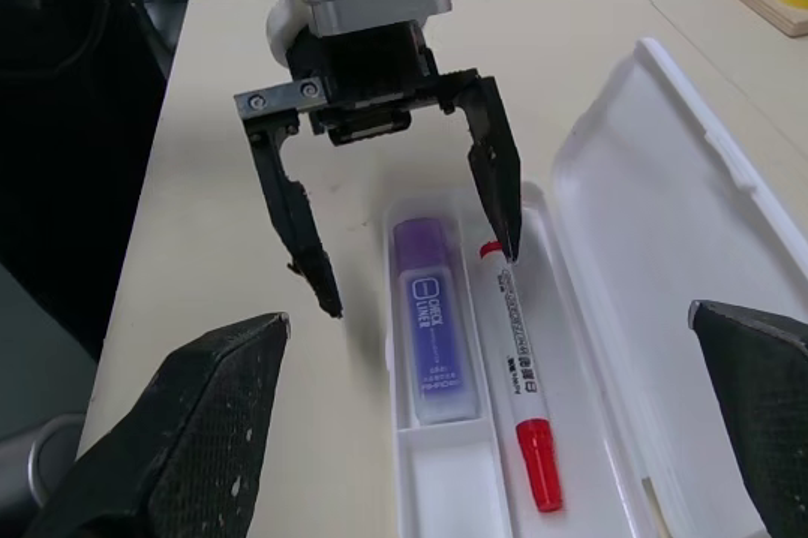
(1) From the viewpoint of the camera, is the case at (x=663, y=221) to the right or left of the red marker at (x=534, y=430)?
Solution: right
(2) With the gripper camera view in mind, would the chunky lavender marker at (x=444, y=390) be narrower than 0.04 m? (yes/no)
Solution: yes
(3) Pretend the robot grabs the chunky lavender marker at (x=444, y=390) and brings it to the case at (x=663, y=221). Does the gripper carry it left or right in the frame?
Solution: right
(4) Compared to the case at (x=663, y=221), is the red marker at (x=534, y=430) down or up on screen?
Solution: down
